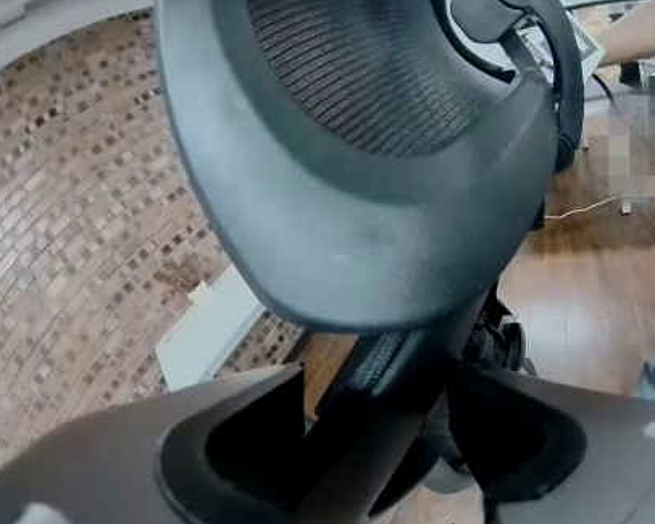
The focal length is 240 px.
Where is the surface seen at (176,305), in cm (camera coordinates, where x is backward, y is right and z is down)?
(-120.8, -78.7, 22.6)

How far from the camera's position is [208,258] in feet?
4.365

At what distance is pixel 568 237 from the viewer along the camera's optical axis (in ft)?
3.214

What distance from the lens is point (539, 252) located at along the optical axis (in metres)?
1.067

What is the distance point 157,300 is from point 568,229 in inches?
91.50

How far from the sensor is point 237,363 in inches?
55.86

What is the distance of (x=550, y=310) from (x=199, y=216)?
185.7 cm

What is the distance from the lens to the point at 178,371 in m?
0.833

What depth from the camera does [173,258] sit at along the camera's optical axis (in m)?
1.204

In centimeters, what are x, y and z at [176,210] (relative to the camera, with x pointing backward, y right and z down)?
(-121.1, -80.0, -25.9)

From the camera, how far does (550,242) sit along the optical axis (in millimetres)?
1047

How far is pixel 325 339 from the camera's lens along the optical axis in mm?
1666

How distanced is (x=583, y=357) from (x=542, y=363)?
0.174 metres

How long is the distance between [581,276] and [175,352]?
1927 mm

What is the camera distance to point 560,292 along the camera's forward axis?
84.3 centimetres

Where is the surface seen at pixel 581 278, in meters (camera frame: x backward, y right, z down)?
(-0.799, 1.233, 0.099)
